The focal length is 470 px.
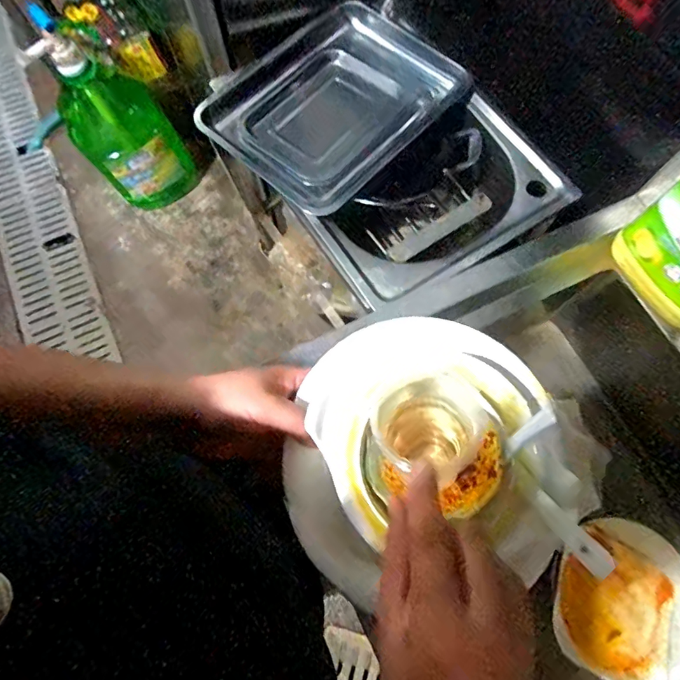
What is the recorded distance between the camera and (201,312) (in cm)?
156.7

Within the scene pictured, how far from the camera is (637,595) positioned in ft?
2.160

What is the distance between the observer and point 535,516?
1.065ft

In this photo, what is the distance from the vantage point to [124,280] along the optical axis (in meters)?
1.609

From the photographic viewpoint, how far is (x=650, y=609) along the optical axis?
0.645 metres

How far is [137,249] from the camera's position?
63.87 inches

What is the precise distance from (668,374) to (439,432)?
0.565 metres

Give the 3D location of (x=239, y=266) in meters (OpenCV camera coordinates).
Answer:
(-0.332, -0.245, 1.553)

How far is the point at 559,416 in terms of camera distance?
78.0 cm

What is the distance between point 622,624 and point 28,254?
6.187 ft

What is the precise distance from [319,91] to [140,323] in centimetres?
107.5

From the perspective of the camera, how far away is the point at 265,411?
34.4cm

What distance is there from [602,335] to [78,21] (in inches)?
59.83

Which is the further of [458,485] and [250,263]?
[250,263]

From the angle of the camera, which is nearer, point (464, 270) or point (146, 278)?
point (464, 270)

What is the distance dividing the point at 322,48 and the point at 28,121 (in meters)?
1.598

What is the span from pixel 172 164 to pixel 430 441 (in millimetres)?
1465

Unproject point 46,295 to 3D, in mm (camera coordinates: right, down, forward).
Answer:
(-980, -152, 1588)

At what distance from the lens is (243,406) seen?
33.9 centimetres

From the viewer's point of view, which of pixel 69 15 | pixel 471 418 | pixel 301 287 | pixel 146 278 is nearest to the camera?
pixel 471 418

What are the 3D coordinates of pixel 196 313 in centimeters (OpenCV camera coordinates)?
(-47.4, -9.1, 156.6)

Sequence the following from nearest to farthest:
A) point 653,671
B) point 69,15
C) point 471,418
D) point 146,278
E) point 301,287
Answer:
1. point 471,418
2. point 653,671
3. point 301,287
4. point 69,15
5. point 146,278

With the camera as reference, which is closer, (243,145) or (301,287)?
(243,145)
